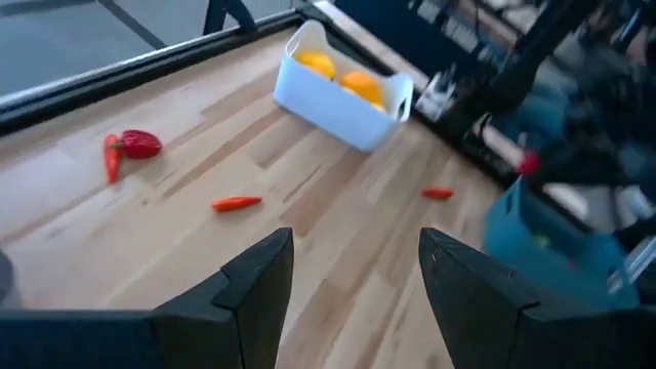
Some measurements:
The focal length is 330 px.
Q: Distance from the end of the fingers to the white basket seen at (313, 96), please. I need it in centimetres.
A: About 38.4 cm.
Q: distance from camera to the red pepper seen at (139, 144), in centimetres?
A: About 33.7 cm.
Q: Lateral offset direction of the red pepper seen at (139, 144) relative to the TCP: left or right?
A: Left.
